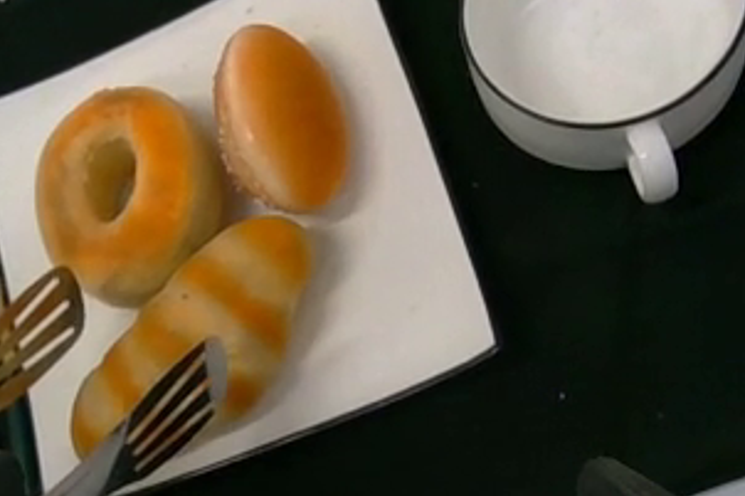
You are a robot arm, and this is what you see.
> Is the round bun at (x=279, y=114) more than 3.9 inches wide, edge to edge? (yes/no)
No
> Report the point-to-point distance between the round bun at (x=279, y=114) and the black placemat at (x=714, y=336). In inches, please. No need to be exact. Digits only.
8
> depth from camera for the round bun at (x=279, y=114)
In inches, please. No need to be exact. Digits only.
16
